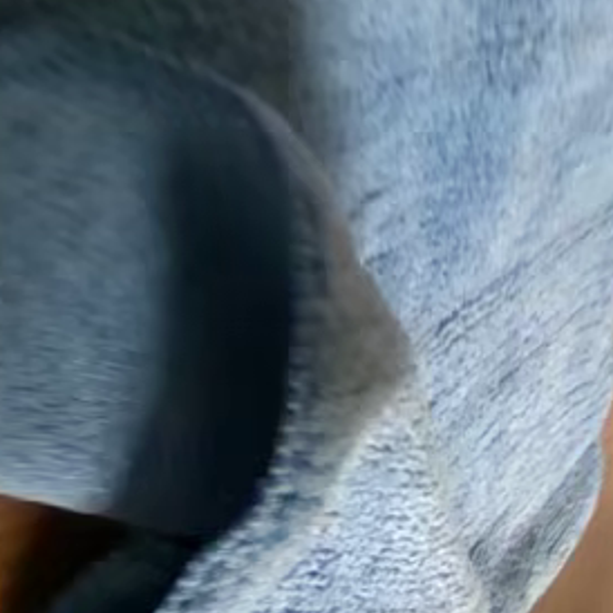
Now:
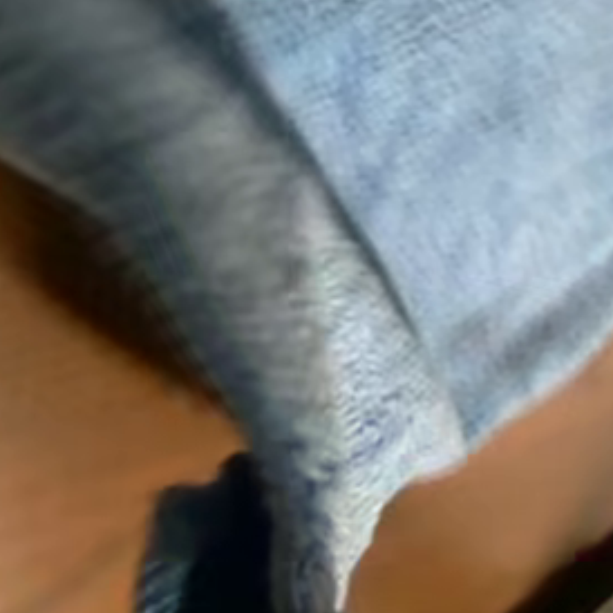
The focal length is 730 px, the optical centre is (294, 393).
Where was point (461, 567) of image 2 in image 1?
out of view
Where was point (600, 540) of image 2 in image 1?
out of view
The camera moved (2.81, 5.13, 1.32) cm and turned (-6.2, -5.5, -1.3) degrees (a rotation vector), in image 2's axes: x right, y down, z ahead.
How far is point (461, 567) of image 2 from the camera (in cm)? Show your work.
Match in image 1: out of view, so can't triangulate
Depth by eye ~ 33.8 cm
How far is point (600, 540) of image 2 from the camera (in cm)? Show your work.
Match in image 1: out of view, so can't triangulate
Depth by eye ~ 47.9 cm
